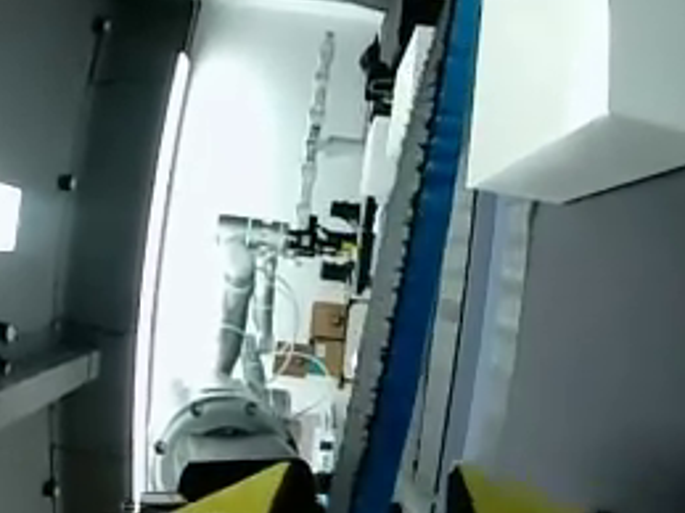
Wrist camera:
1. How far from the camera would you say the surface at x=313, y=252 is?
1.70 m
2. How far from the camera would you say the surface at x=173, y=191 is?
4.67 m
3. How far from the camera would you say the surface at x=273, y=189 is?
4.58 m
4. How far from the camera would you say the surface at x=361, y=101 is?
4.46 m
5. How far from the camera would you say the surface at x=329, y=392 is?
4.48 m
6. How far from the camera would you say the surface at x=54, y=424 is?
4.45 m
